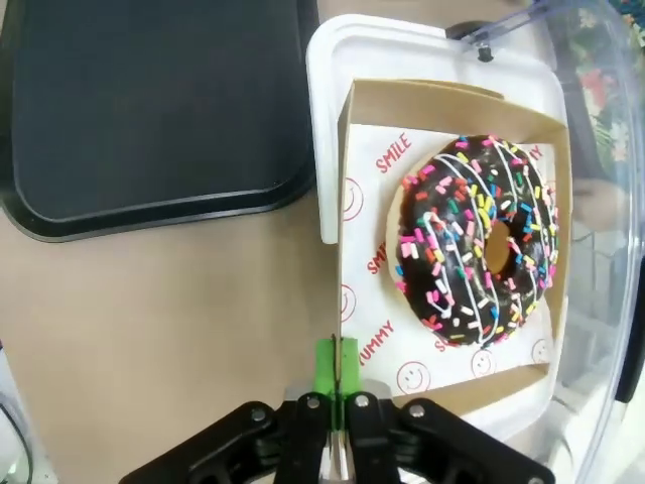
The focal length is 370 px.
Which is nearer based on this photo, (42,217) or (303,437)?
(303,437)

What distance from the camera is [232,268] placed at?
269 mm

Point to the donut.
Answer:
(475, 242)

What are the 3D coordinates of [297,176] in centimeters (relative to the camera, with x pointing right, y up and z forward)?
(-1.9, 5.5, 27.2)

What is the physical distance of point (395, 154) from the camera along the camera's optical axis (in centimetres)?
16.1

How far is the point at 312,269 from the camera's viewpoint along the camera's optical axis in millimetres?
290

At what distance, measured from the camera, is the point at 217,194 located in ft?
0.84

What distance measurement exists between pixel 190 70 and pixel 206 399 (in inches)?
10.34

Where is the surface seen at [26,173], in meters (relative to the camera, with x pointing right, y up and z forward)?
(-0.227, 0.058, 0.207)

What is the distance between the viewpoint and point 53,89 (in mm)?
205

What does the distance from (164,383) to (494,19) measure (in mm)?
488

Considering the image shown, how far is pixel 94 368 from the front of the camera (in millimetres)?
242

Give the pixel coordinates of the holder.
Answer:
[455, 102]

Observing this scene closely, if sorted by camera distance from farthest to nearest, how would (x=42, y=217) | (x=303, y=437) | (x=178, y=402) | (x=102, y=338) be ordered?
(x=178, y=402)
(x=102, y=338)
(x=42, y=217)
(x=303, y=437)

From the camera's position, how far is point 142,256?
24.6 centimetres

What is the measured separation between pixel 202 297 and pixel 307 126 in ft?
0.51

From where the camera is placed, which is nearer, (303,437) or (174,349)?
(303,437)

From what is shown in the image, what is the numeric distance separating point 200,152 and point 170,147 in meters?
0.02

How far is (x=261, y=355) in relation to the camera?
28.5 centimetres
